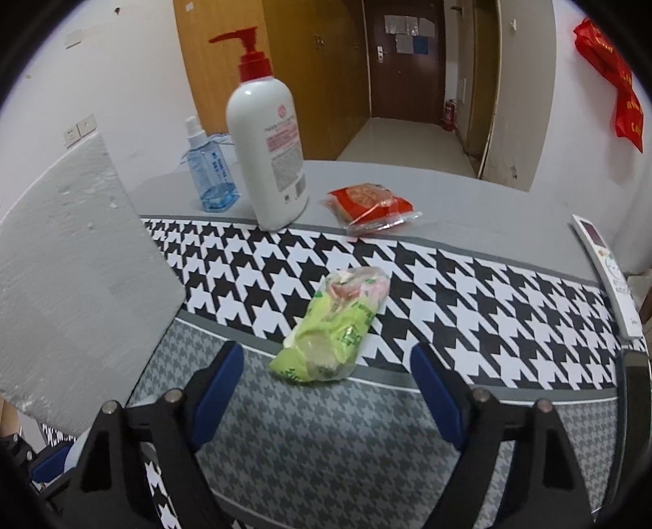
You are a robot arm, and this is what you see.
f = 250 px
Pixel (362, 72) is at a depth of 2268 mm.
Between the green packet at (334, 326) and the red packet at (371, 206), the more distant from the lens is the red packet.
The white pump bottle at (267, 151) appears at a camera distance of 182 mm.
